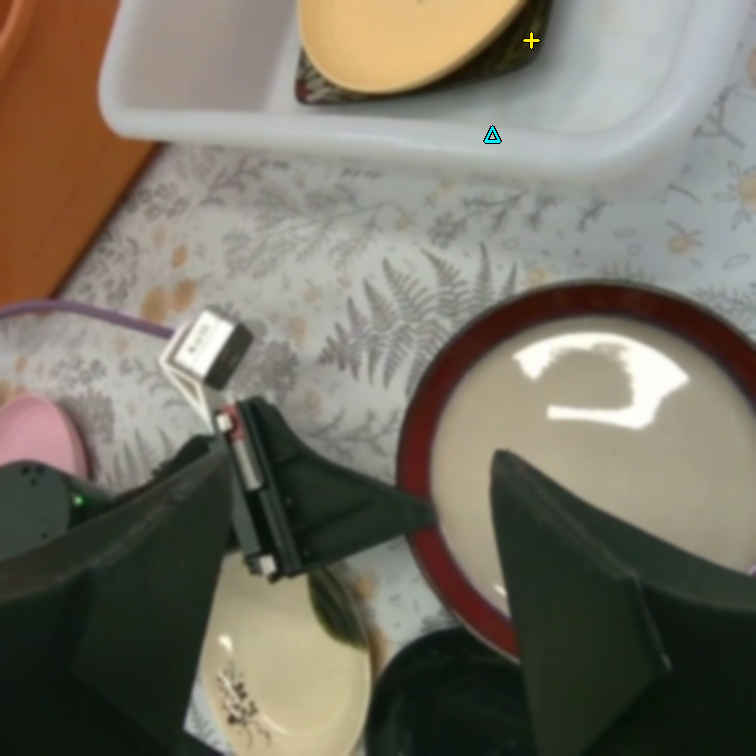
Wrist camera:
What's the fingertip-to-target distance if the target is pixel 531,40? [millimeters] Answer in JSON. {"estimate_mm": 312}
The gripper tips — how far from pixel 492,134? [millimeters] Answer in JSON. {"estimate_mm": 171}
